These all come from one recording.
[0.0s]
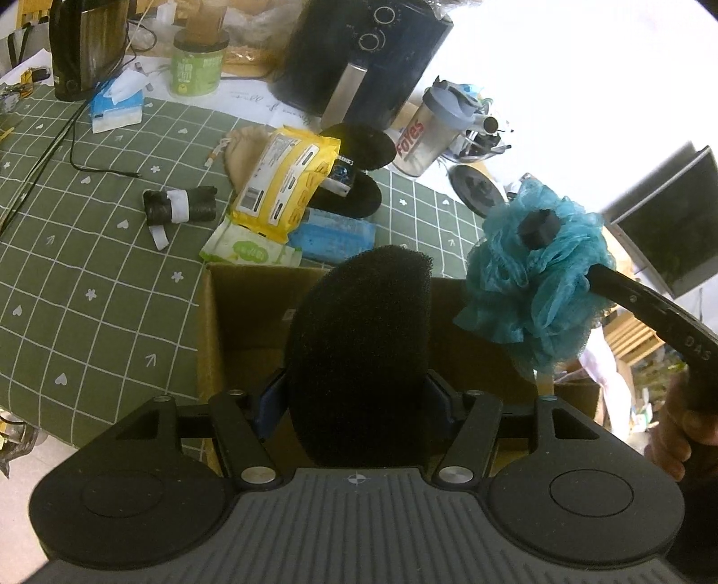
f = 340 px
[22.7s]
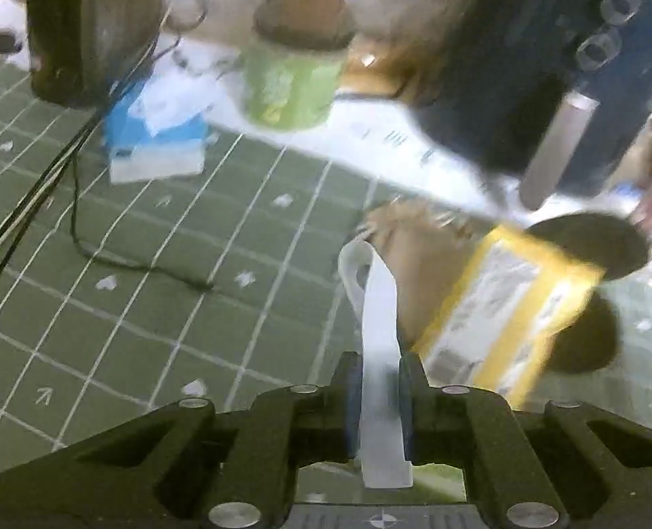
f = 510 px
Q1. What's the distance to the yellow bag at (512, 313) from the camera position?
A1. The depth is 314 mm.

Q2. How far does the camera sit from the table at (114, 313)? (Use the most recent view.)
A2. 342 mm, roughly.

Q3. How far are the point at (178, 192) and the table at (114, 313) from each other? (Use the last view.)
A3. Straight line: 131 mm.

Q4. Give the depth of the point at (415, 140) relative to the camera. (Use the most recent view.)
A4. It's 553 mm away.

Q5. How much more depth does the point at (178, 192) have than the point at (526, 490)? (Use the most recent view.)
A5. About 365 mm.

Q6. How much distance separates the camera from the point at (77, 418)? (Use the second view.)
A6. I'd estimate 288 mm.

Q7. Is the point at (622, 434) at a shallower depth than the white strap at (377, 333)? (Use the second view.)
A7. yes

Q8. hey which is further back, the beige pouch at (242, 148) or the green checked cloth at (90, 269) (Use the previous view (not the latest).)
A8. The beige pouch is the farther one.

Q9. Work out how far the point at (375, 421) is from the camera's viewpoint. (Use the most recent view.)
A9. About 121 mm.

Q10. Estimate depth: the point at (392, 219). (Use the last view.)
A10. 431 mm, roughly.

